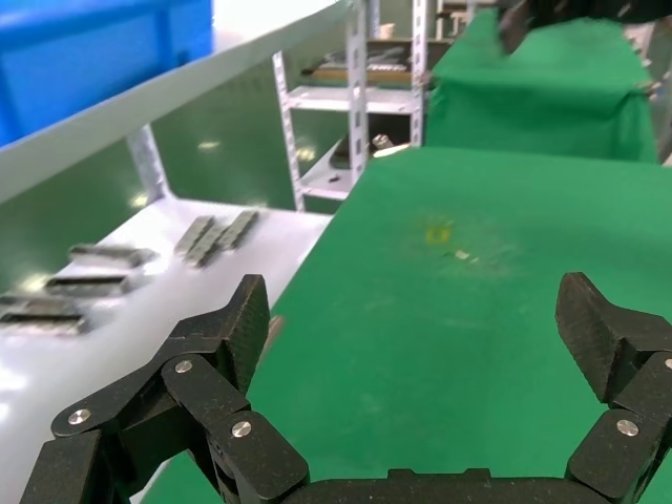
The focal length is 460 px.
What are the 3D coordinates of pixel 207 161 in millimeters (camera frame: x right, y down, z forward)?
(-743, -530, 2757)

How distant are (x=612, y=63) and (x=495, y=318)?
1170 mm

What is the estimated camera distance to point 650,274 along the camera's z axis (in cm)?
50.6

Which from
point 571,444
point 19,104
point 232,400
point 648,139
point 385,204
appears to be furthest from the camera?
point 648,139

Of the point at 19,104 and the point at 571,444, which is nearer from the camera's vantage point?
the point at 19,104

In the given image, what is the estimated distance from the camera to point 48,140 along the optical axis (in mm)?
264

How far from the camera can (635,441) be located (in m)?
0.076

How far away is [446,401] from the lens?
0.396 metres

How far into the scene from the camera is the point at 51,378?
59.4cm

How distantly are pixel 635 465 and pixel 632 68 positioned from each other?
1.455m

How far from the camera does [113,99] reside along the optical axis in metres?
0.294

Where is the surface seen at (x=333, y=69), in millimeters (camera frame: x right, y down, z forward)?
(-5, -583, 1475)

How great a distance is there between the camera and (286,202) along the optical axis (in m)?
2.311

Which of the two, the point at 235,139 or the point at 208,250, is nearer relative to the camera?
the point at 208,250

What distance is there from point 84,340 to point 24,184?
1.459ft

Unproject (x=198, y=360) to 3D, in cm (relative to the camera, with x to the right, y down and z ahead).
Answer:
(-3.3, 2.6, 11.3)

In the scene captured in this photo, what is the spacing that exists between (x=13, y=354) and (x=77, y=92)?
508 millimetres

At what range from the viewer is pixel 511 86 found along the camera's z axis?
3.880 ft

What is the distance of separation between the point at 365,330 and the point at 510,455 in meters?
0.182

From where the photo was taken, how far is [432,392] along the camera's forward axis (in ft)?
1.329

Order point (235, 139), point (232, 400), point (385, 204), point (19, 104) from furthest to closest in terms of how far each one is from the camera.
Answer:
point (235, 139) > point (385, 204) > point (19, 104) > point (232, 400)

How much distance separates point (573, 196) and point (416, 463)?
0.494m

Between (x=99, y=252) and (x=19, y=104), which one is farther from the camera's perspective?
(x=99, y=252)
